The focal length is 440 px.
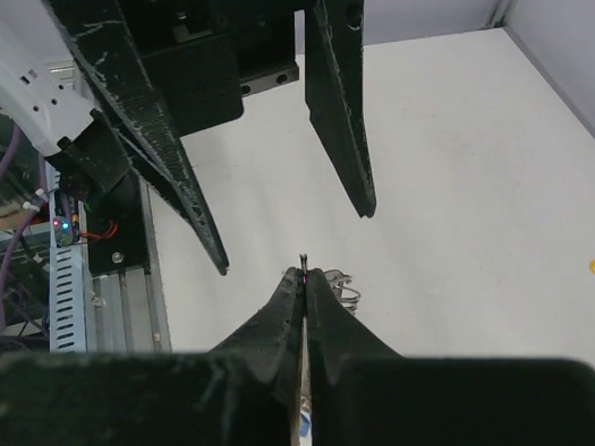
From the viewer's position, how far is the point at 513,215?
61.6cm

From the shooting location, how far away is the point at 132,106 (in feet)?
0.486

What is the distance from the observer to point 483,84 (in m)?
0.761

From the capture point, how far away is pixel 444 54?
2.624 feet

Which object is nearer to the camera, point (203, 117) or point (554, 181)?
point (203, 117)

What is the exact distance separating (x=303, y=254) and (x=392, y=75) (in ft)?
1.273

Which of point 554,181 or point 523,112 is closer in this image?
point 554,181

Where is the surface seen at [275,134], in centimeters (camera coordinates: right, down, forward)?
(-3.3, -13.5, 67.4)

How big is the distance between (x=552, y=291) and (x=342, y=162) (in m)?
0.491

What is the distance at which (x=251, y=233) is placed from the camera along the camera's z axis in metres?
0.579

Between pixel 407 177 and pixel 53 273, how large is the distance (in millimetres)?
485

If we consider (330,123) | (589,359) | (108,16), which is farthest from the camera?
(589,359)

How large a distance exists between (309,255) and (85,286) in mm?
273

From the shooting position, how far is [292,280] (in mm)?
129

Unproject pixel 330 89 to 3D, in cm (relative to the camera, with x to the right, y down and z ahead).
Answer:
(1.3, -5.3, 17.7)

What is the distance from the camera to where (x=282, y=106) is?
706 mm

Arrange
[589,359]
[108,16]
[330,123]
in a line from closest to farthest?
[108,16] → [330,123] → [589,359]

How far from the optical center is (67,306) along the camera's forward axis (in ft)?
1.697

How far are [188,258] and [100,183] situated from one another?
0.139m

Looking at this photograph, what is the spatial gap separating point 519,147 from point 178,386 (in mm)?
758

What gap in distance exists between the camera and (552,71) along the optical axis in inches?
31.03

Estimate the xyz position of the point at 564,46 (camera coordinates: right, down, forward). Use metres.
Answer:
(0.469, -0.309, 0.754)
